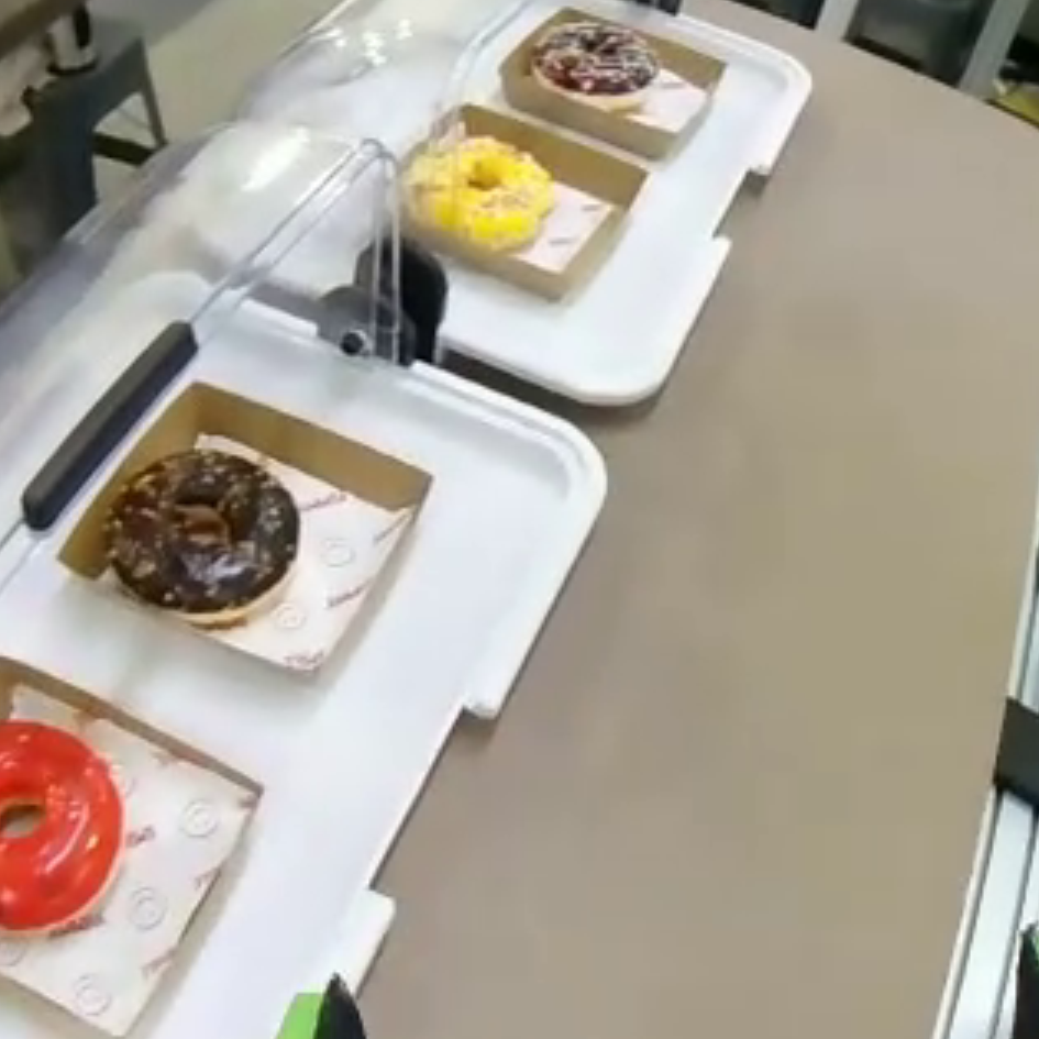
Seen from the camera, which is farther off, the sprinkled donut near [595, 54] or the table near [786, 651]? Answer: The sprinkled donut
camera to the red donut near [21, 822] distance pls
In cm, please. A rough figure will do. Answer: Roughly 46 centimetres
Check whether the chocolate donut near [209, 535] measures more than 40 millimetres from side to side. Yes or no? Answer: Yes
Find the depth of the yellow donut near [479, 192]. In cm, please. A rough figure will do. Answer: Roughly 71 centimetres
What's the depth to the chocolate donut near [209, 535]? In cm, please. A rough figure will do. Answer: Roughly 55 centimetres
